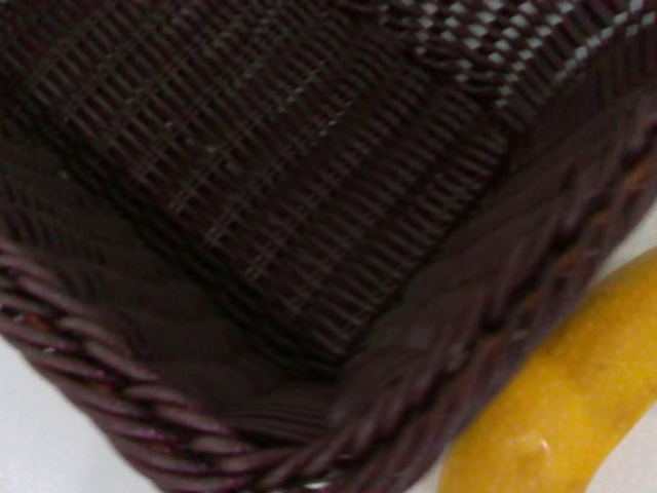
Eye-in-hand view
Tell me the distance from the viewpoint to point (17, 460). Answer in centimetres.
about 24.7 cm
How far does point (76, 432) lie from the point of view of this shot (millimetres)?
about 251 mm
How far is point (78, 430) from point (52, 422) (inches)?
about 0.4 in
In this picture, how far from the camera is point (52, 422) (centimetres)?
about 25.2 cm
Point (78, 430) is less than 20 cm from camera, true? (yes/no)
no
